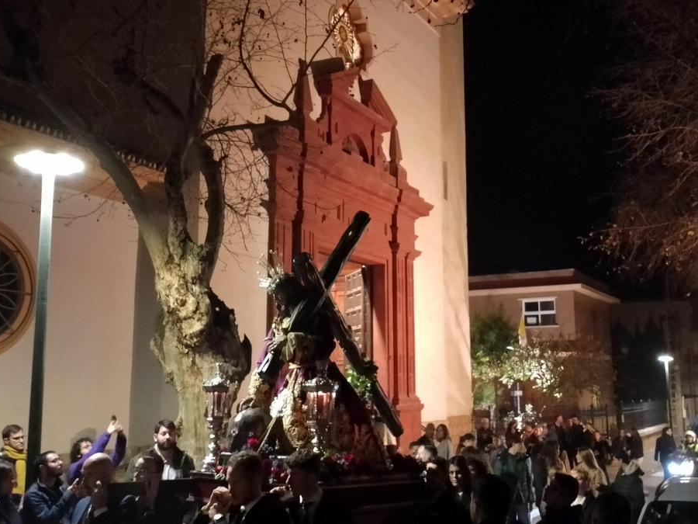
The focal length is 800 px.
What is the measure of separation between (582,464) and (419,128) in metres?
11.9

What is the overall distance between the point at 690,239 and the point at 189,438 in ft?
29.6

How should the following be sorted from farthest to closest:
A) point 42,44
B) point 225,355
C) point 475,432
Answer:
point 475,432, point 42,44, point 225,355

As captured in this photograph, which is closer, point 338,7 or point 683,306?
point 338,7

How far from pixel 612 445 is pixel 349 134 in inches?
316

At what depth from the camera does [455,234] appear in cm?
2131

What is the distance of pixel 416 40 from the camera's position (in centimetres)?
2023

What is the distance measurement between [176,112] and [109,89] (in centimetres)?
115

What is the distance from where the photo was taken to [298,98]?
14.4 meters

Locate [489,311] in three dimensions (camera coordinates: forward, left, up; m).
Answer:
(37.19, -6.53, -2.30)

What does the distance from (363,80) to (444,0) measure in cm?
529

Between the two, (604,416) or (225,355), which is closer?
(225,355)

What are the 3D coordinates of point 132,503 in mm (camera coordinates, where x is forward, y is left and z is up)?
(4919, 1333, -1483)

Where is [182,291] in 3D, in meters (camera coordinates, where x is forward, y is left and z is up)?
(9.50, 1.97, -0.35)

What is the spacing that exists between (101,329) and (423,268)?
940cm

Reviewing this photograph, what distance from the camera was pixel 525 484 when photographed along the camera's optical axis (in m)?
10.7

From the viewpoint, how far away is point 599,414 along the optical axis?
28387mm

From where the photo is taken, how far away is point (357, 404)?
776cm

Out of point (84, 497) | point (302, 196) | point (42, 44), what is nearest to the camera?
point (84, 497)

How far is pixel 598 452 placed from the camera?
1509 cm

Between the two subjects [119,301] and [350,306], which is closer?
[119,301]

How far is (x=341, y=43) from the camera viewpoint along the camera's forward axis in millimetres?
17202

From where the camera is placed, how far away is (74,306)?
11590 mm
